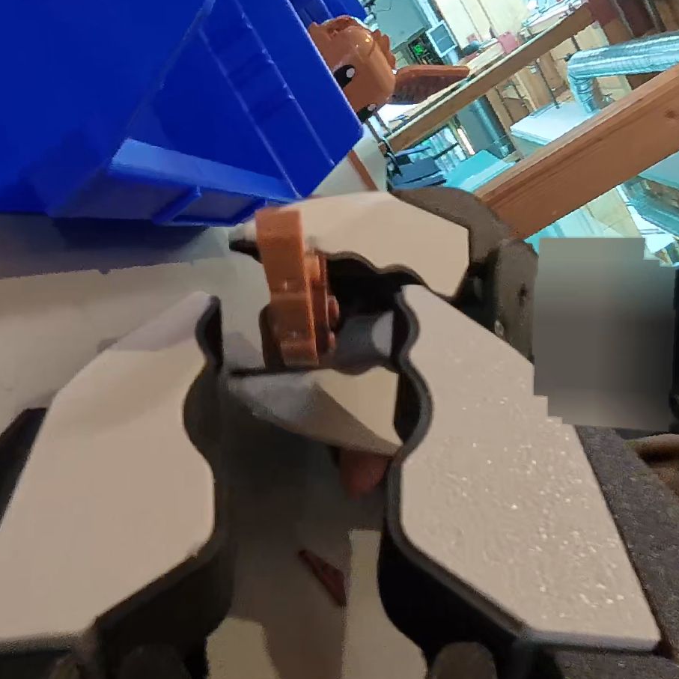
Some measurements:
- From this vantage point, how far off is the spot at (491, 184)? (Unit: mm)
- About 1807 mm.
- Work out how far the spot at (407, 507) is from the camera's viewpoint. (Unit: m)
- About 0.076 m.
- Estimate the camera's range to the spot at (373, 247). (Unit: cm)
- About 17.5 cm.
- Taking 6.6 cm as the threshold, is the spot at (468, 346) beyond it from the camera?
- Yes.
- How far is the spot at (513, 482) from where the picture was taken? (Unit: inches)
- About 3.2 in.
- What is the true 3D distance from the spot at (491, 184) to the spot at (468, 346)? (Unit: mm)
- About 1810 mm.
